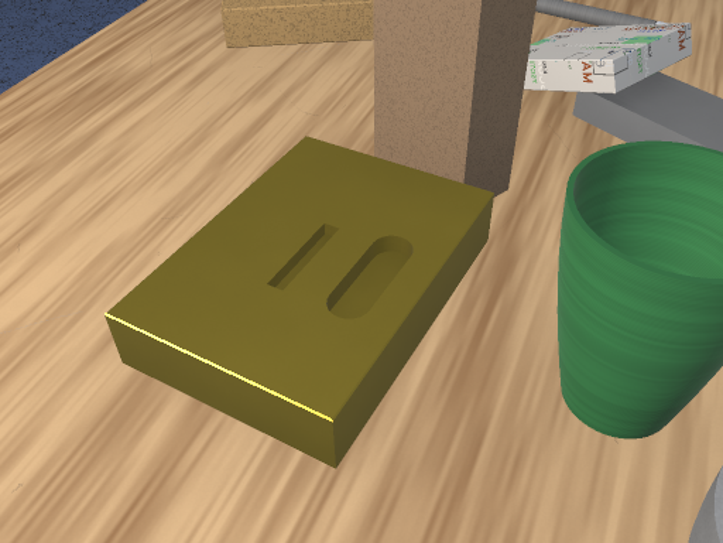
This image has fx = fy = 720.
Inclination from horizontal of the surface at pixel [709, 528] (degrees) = 89°
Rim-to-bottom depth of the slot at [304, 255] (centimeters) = 0.5 centimeters
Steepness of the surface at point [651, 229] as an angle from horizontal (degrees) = 83°
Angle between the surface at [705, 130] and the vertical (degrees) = 90°
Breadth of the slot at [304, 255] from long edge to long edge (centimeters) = 0.7 centimeters
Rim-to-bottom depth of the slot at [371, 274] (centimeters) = 0.8 centimeters
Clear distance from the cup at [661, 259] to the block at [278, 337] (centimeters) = 4.3 centimeters
